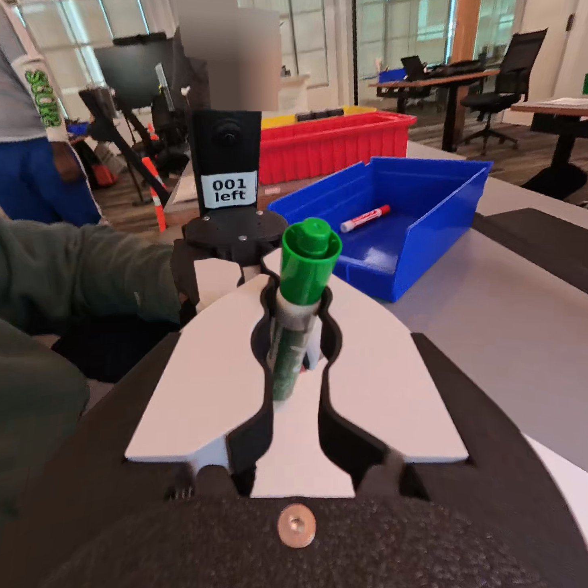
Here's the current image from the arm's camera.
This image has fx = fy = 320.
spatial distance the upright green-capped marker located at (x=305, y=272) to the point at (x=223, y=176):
6 inches.
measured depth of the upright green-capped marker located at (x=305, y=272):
4 inches.
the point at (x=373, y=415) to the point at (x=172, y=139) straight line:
159 inches.
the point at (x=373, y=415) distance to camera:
3 inches.
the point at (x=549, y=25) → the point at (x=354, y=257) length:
222 inches.
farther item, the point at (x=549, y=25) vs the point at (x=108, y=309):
The point at (x=549, y=25).
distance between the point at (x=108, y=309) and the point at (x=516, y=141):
183 inches.
